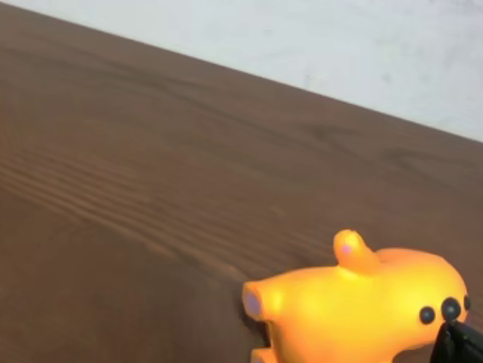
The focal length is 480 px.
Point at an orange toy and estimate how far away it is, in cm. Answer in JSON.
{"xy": [354, 311], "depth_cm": 24.5}
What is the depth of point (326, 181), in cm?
45.3
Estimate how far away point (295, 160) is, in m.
0.474
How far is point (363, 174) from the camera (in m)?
0.473
